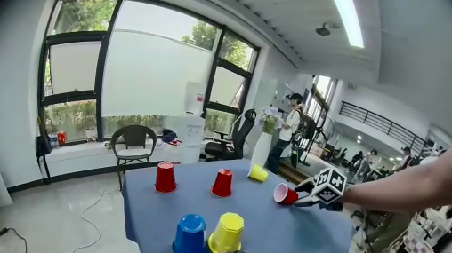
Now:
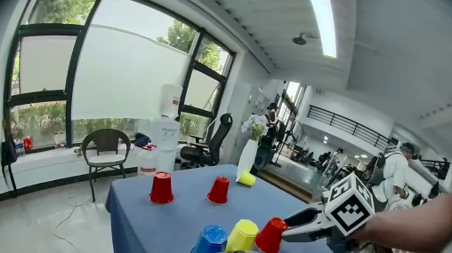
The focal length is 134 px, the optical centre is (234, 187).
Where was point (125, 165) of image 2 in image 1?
[151, 159]
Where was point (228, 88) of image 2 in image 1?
[253, 84]
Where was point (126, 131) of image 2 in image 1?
[155, 127]
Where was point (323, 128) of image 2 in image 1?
[356, 126]
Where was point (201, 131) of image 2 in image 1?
[227, 128]
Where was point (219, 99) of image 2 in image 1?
[245, 96]
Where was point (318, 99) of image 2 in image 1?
[350, 95]
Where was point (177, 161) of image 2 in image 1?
[202, 156]
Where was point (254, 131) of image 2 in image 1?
[266, 124]
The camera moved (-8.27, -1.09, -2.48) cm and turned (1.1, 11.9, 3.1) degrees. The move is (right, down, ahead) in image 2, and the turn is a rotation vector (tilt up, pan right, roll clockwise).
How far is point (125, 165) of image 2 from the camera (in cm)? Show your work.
In image 1: (151, 159)
Lens distortion: too large to triangulate
Depth by eye ≈ 160.6 cm
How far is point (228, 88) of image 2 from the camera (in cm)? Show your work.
In image 1: (253, 84)
Lens distortion: too large to triangulate
Depth by eye ≈ 252.3 cm
